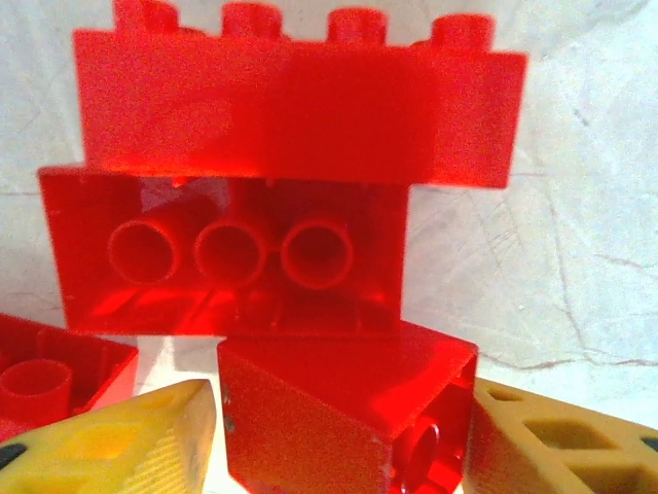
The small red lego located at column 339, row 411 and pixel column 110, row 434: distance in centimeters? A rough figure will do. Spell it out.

Four centimetres.

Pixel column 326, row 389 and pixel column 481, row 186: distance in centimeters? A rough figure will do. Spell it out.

Four centimetres.

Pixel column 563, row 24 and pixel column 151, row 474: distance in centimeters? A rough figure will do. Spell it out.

Eleven centimetres.

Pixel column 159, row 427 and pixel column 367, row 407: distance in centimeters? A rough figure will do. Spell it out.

Four centimetres.

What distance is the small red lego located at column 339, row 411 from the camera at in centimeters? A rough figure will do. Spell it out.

Six centimetres.

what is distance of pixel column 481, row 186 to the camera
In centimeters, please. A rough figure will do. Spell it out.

Six centimetres.

